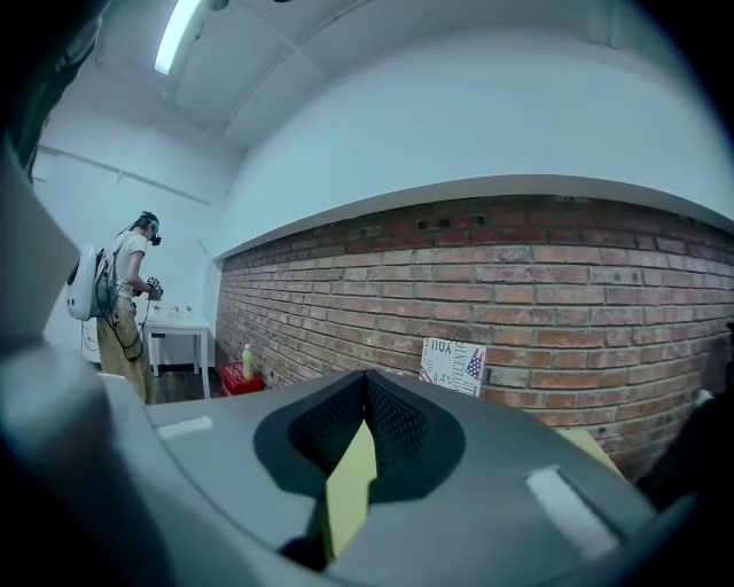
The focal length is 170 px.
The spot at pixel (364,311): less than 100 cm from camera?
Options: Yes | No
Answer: Yes
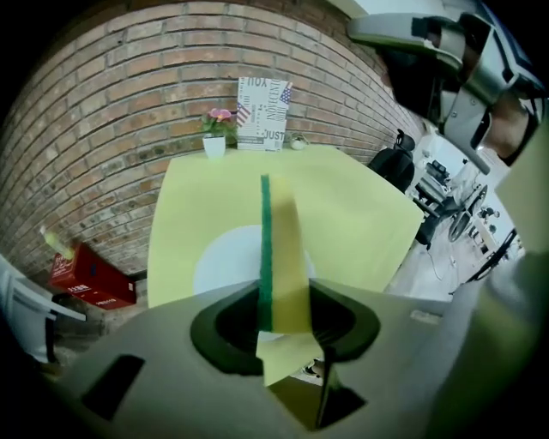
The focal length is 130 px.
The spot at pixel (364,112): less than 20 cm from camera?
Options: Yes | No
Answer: No
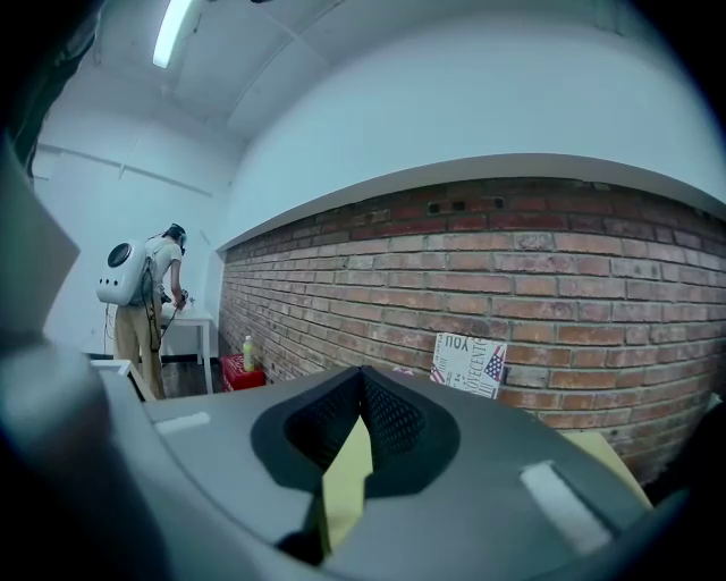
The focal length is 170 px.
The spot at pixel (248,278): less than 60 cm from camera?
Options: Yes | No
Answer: No
